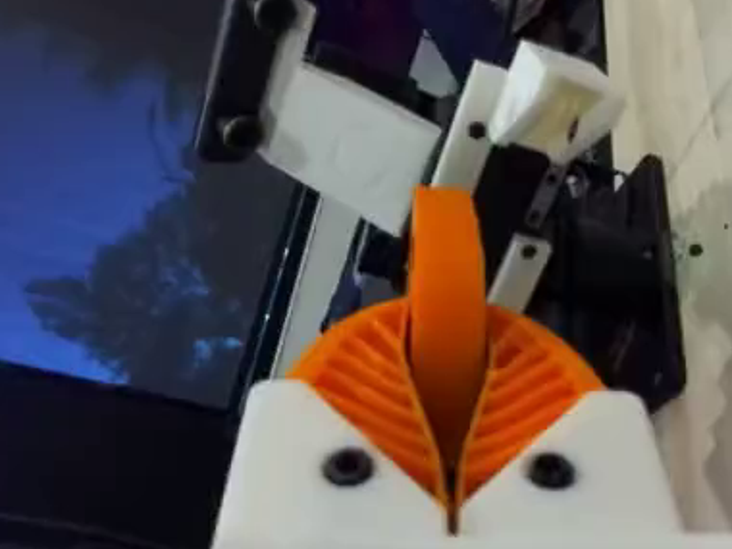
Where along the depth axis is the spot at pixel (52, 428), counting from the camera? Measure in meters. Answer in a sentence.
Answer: The depth at the spot at pixel (52, 428) is 1.82 metres.
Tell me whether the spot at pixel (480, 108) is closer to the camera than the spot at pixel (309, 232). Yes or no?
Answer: yes
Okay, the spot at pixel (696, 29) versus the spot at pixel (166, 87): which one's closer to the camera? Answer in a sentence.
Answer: Out of the spot at pixel (696, 29) and the spot at pixel (166, 87), closest to the camera is the spot at pixel (696, 29).
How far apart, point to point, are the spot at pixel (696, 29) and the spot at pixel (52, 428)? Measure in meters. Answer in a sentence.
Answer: In the real scene, the spot at pixel (696, 29) and the spot at pixel (52, 428) are separated by 1.75 metres, point to point.
